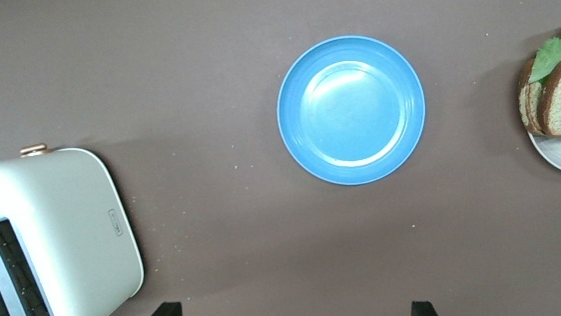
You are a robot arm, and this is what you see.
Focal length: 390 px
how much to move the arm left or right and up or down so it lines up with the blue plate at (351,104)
5.0 centimetres to the right and 11.0 centimetres up.

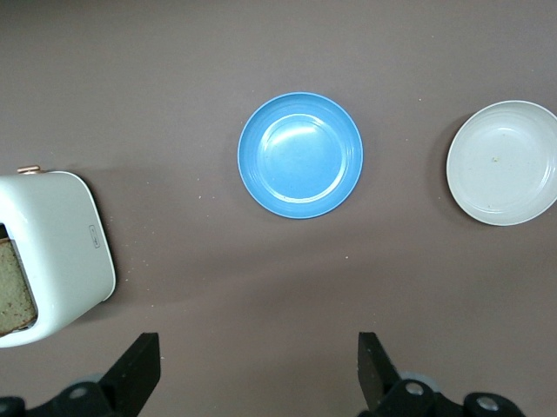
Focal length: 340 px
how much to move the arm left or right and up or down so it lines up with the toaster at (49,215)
30.3 centimetres to the left and 3.3 centimetres up.

